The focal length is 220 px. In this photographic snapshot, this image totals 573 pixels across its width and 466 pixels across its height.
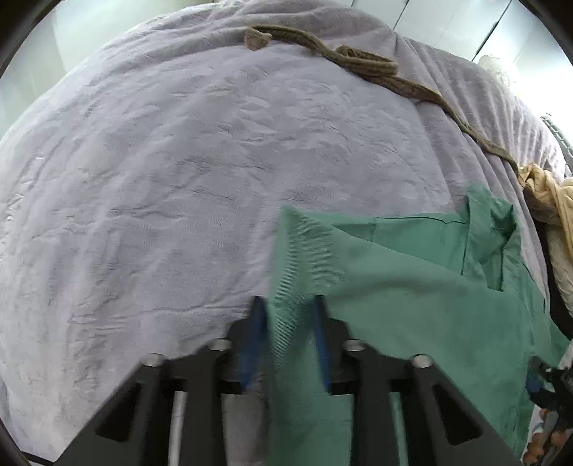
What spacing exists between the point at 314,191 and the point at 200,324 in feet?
0.328

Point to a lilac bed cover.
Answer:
(160, 179)

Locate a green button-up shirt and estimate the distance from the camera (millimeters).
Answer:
(413,287), 122 millimeters

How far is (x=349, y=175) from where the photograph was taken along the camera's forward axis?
154 mm

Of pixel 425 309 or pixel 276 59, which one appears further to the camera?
pixel 276 59

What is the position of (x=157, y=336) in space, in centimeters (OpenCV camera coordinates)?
(-6.1, 4.8, 8.4)

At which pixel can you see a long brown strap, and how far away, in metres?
(359, 62), 0.265 metres

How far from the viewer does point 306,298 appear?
0.107 m

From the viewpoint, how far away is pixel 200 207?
0.115 meters

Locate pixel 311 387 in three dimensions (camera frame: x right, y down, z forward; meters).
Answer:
(0.012, 0.074, 0.089)

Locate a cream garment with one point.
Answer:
[555, 193]

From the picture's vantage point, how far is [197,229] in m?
0.110

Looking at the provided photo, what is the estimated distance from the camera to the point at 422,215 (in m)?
0.161

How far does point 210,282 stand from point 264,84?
0.191 metres

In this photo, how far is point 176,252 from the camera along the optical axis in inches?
4.05

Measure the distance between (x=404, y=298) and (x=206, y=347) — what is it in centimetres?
11.3

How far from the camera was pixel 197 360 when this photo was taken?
2.47 inches

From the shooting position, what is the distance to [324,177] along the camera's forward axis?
14.5cm

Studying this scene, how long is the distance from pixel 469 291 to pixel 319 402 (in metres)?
0.151

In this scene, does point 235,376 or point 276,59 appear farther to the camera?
point 276,59

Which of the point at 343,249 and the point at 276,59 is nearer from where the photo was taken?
the point at 343,249
